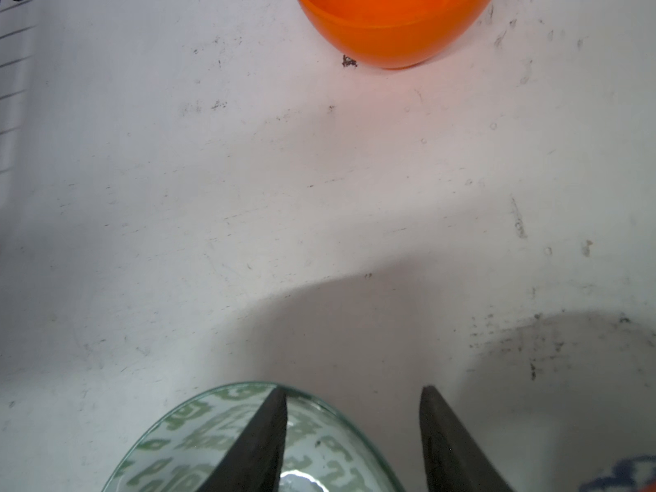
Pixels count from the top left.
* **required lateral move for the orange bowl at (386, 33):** right
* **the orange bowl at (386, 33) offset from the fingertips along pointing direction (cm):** 8.8
